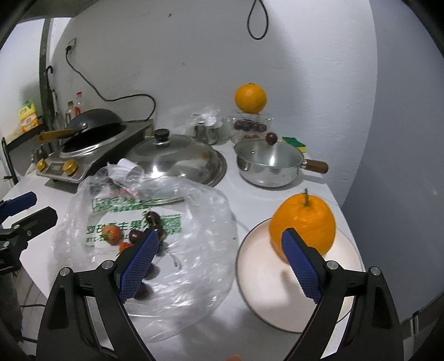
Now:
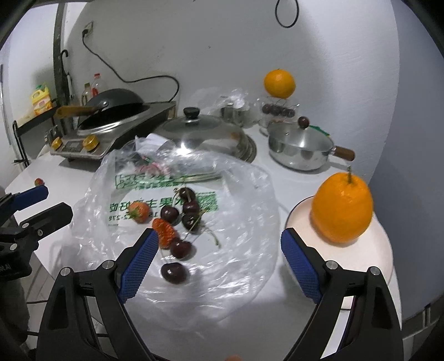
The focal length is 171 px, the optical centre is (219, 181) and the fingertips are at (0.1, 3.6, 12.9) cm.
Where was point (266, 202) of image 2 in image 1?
[221, 226]
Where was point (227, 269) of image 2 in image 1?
[181, 289]
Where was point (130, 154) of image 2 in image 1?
[104, 179]
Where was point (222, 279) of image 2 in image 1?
[177, 298]
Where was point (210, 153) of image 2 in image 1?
[173, 178]
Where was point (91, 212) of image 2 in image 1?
[70, 235]
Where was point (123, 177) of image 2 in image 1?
[99, 200]
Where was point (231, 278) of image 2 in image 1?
[185, 298]
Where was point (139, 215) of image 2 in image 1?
[110, 238]
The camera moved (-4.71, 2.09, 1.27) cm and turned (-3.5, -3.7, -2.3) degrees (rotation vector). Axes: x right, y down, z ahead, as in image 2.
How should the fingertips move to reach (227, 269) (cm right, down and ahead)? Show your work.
In image 1: (181, 289)
Lens distortion: too large to triangulate
Estimated depth: about 18.0 cm
Right of the camera: about 0.9 cm
Down from the camera: about 10.2 cm
From the fingertips = (right, down, depth) - fingertips = (0.9, 10.2, 18.0) - (0.1, 3.6, 12.9) = (0.8, 6.6, 5.1) cm
Between the fingers? no
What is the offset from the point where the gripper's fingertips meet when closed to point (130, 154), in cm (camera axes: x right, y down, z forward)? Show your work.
In image 1: (104, 179)
Lens distortion: too large to triangulate
Estimated depth: about 30.1 cm
Right of the camera: about -17.6 cm
Down from the camera: about -5.2 cm
From the fingertips = (right, down, depth) - fingertips = (-17.6, -5.2, 30.1) - (0.1, 3.6, 12.9) = (-17.7, -8.8, 17.2) cm
Between the fingers? no
